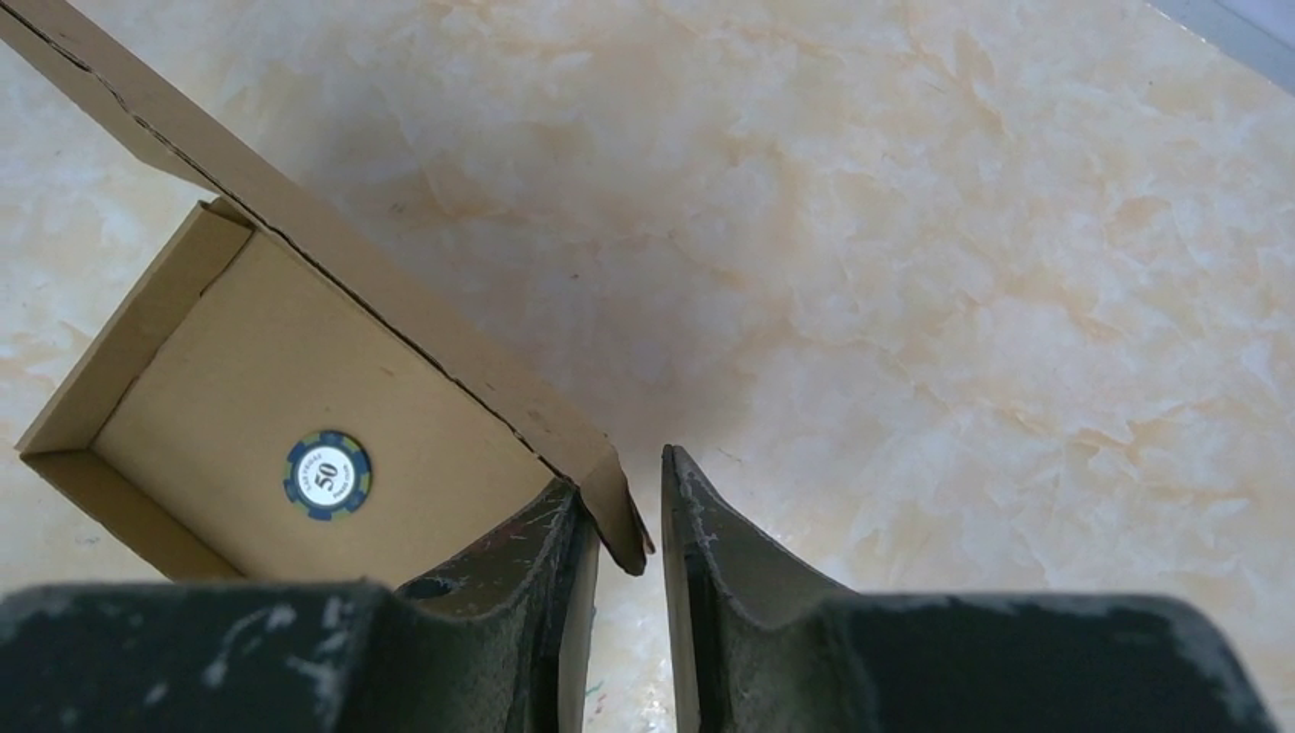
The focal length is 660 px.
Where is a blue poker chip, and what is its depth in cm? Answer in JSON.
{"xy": [326, 466], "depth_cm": 29.5}
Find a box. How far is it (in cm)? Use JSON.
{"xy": [277, 342], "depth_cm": 30.0}
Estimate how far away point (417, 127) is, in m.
0.30
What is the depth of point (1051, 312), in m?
0.29
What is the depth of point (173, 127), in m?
0.11
